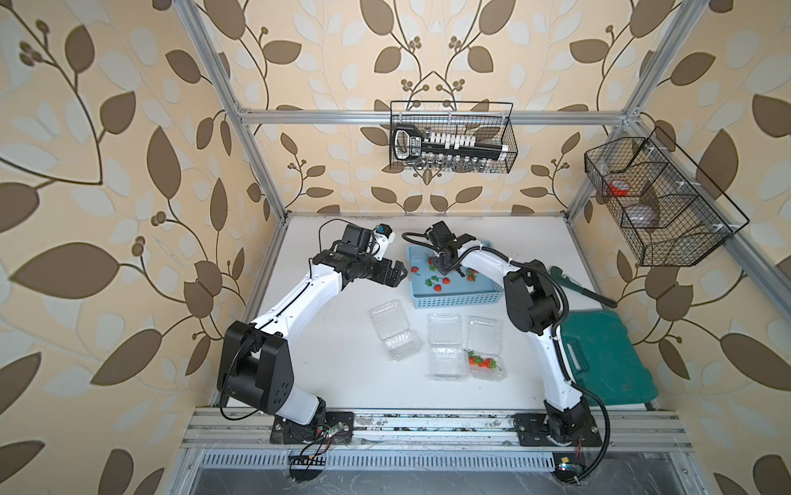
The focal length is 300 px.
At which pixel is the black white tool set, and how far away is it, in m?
(426, 149), 0.877 m
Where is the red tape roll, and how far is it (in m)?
(617, 188), 0.829 m
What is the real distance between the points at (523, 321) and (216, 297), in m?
0.83
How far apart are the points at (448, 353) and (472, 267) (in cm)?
29.2
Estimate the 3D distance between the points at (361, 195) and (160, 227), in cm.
66.3
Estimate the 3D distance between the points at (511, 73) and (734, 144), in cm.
52.9
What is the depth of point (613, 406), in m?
0.79
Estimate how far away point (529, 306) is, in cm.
60.9
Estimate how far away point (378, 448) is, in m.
0.73
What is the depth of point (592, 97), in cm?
91.2
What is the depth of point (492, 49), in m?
0.82
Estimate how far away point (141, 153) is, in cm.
64.0
